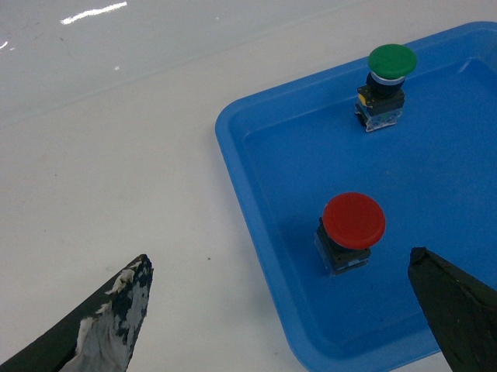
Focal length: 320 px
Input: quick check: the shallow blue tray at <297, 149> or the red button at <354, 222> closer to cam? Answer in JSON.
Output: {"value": "red button"}
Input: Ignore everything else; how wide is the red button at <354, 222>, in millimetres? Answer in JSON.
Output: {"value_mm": 38}
